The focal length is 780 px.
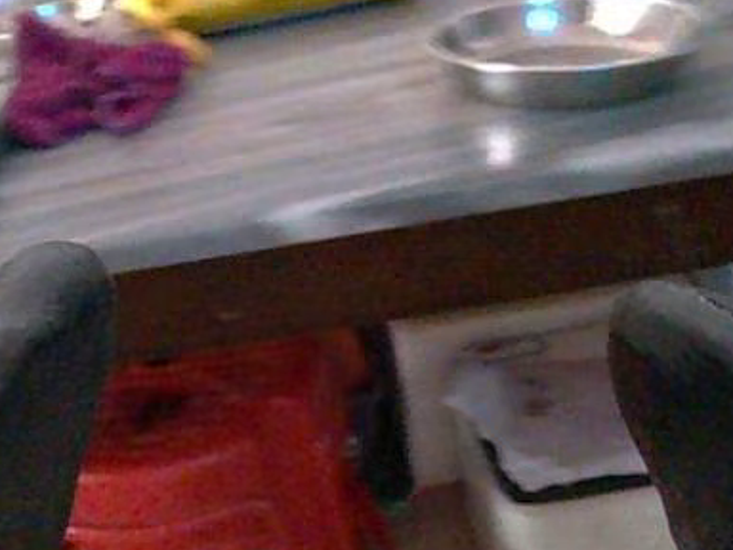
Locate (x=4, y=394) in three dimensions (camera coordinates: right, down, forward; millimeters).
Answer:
(-32, 10, 66)

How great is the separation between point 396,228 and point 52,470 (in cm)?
27.8

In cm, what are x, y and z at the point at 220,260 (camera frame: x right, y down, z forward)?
(-6.6, -0.7, 34.4)

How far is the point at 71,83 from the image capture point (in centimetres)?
46.3

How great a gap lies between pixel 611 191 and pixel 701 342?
287mm

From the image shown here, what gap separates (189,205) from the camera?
36.0 cm

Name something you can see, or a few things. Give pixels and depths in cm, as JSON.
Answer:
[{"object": "steel dish", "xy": [567, 41], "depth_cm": 46.7}]

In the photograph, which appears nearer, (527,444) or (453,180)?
(453,180)

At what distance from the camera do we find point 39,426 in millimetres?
74

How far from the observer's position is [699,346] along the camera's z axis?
0.084 m

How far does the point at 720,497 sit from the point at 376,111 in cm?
37.2

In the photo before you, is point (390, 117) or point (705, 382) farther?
point (390, 117)

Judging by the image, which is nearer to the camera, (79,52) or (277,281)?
(277,281)

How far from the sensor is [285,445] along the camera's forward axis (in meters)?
0.613

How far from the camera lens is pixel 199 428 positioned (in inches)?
23.55

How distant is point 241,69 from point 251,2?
0.307ft

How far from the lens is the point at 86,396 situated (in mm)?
90

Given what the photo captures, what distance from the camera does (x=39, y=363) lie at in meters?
0.072
